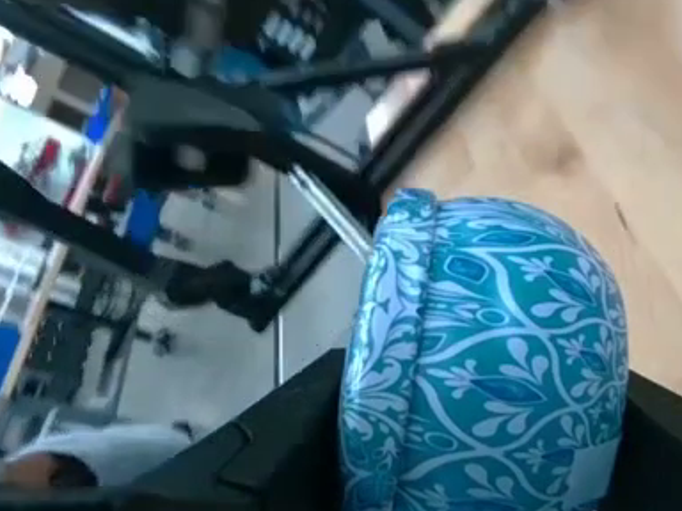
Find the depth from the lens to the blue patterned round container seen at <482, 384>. 7.2 centimetres
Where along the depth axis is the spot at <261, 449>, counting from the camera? 6.8 centimetres
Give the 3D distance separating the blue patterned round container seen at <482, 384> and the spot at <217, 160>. 24.9 centimetres
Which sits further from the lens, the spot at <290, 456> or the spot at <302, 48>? the spot at <302, 48>
